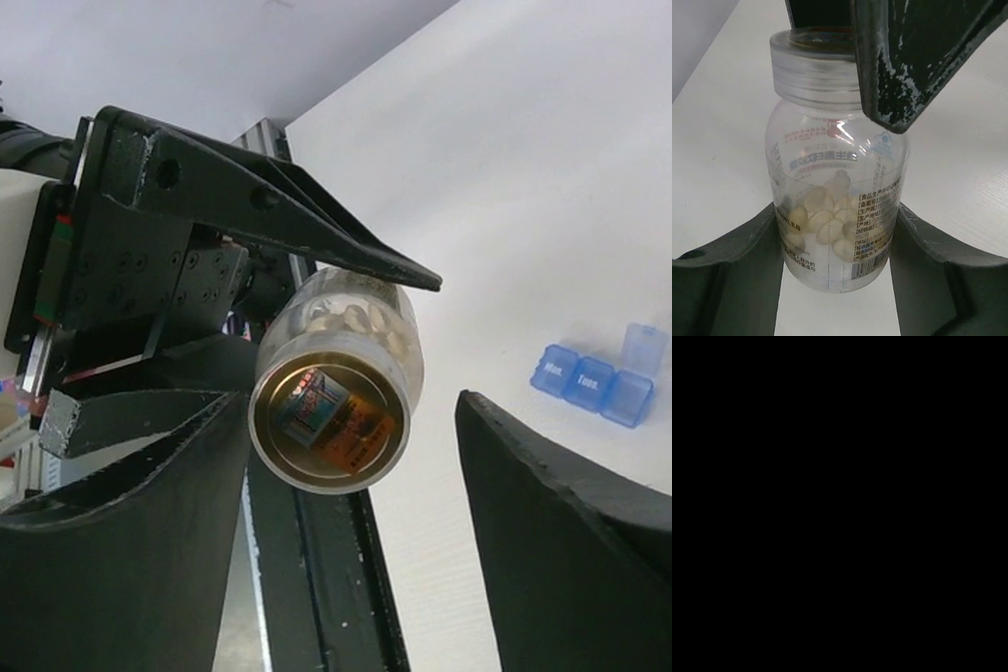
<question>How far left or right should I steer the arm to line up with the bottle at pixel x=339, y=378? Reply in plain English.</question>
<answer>0.3 centimetres left.</answer>
